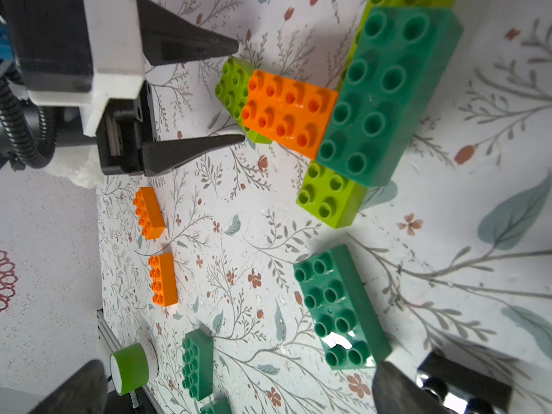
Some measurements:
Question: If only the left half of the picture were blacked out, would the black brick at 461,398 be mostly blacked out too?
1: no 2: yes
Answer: 1

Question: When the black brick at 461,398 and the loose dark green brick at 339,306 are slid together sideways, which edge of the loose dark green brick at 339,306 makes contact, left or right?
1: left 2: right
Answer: 2

